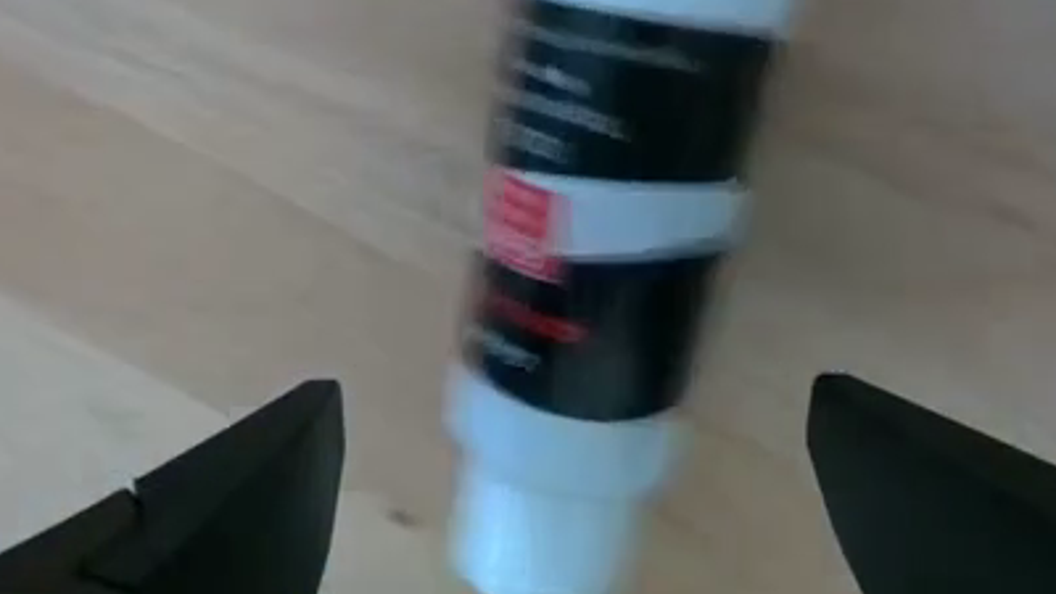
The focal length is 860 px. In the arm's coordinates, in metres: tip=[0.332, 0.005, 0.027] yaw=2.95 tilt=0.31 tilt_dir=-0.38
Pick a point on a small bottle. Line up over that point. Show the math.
Small bottle: at (613, 249)
Going straight down, the gripper lands at: (569, 406)
Offset right in the image ≈ 0.005 m
Offset up in the image ≈ 0.021 m
Image right, in the arm's axes = (cos(yaw), sin(yaw)) = (cos(2.95), sin(2.95)) = (-0.982, 0.190)
Image up, in the arm's axes = (-sin(yaw), cos(yaw)) = (-0.190, -0.982)
Move = offset right × image right + offset up × image up = 0.005 × (-0.982, 0.190) + 0.021 × (-0.190, -0.982) = (-0.009, -0.020) m
Target = tip + move = (0.332, 0.005) + (-0.009, -0.020) = (0.323, -0.015) m
Distance to move = √((-0.009)² + (-0.020)²) = 0.022 m
Lined up before moving (within 0.02 m)? 0.022 ≥ 0.02, so no
